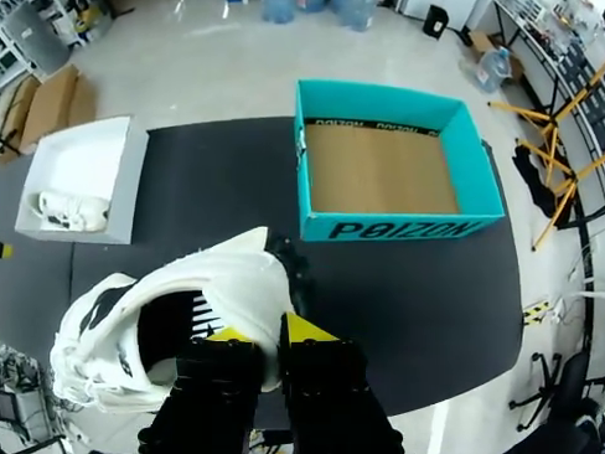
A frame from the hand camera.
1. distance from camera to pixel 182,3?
Roughly 1.948 m
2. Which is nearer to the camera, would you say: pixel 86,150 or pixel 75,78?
Pixel 86,150
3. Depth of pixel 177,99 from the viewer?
Roughly 1.525 m
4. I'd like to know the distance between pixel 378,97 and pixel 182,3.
Roughly 3.086 m
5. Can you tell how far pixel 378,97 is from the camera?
Roughly 0.505 m
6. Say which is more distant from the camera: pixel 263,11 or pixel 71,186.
Pixel 263,11
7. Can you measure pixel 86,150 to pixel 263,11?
Roughly 2.119 m
